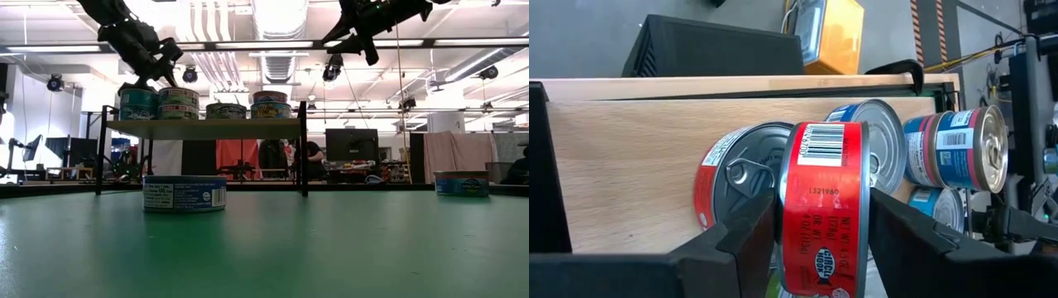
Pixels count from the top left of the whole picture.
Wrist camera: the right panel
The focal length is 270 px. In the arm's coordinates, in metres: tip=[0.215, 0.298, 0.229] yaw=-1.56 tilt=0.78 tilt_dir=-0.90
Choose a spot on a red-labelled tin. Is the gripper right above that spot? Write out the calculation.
Red-labelled tin: pixel (824, 206)
Where the gripper would land: (734, 191)
Offset right in the image ~ -0.011 m, after correcting for the viewing angle (in raw pixels, the point is right of the landing spot)
Offset up in the image ~ -0.002 m
Image right, in the arm's axes = (cos(yaw), sin(yaw)) = (cos(-1.56), sin(-1.56)) = (0.011, -1.000)
Image up, in the arm's axes = (-sin(yaw), cos(yaw)) = (1.000, 0.011)
Move = offset right * image right + offset up * image up = -0.011 * (0.011, -1.000) + (-0.002) * (1.000, 0.011) = (-0.002, 0.011) m
New position = tip + move = (0.215, 0.298) + (-0.002, 0.011) = (0.213, 0.309) m
Distance to move = sqrt((-0.002)**2 + 0.011**2) = 0.011 m
Lined up (within 0.02 m)? 0.011 < 0.02, so yes
